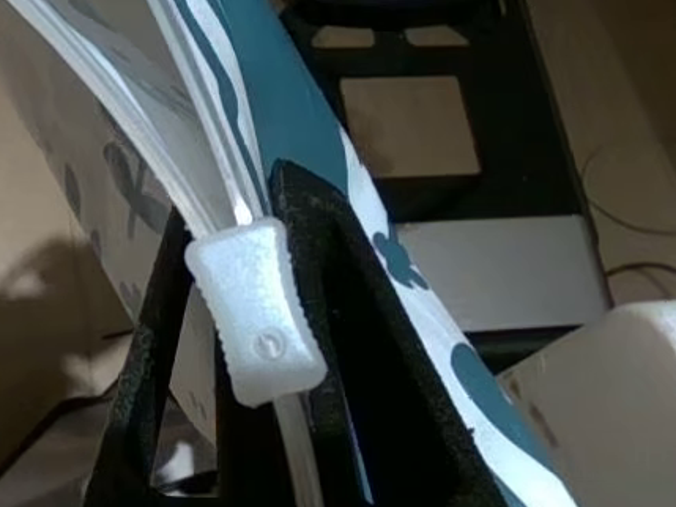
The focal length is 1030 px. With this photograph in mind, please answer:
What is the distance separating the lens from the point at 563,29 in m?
1.48

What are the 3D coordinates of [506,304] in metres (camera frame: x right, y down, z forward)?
(0.069, 0.021, 0.451)

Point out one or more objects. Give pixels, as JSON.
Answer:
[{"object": "white zip slider", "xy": [254, 309]}]

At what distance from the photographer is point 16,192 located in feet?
3.57

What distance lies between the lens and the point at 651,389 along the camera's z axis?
0.669 feet

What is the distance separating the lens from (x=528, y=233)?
470 mm

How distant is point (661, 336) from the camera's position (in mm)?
201

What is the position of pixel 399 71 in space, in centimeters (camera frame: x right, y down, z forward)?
(2.8, -8.7, 49.8)

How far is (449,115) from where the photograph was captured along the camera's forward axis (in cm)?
49.6

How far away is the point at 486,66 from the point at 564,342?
0.30 m

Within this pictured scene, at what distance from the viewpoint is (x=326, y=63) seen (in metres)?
0.48

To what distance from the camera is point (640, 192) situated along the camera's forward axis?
1408 millimetres
